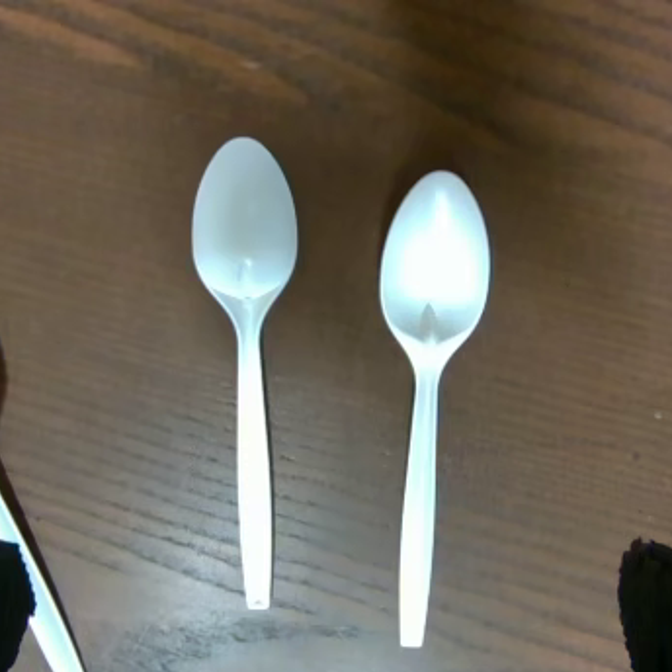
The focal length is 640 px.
How far apart are the fingertips and the white spoon seen at [243, 206] (cm)? A rough figure will do. Tell me briefly. roughly 16 cm
